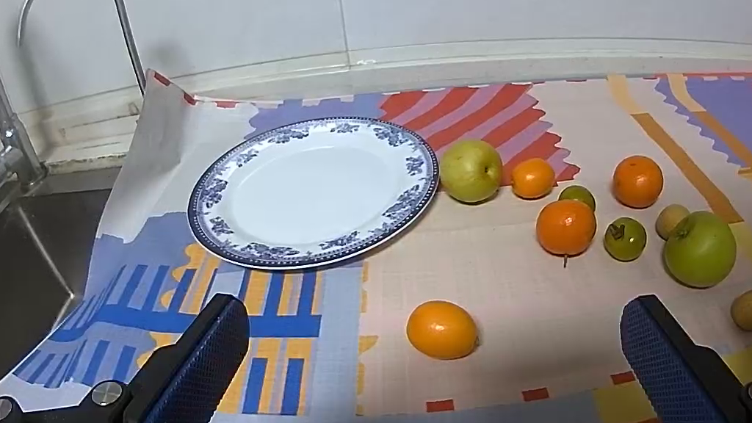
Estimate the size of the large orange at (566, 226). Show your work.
True span ≈ 3.7 cm
Endpoints: (566, 200), (566, 255)
Span in pixels = 255 − 200 = 55 px
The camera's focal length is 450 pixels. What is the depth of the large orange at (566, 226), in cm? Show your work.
Depth = focal length × true span / span in pixels = 450 × 3.7 / 55 = 30.3 cm
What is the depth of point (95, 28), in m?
0.448
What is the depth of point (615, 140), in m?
0.422
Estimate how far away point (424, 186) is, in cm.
35.5
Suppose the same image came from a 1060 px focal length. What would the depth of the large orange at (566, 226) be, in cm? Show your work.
Depth = focal length × true span / span in pixels = 1060 × 3.7 / 55 = 71.3 cm
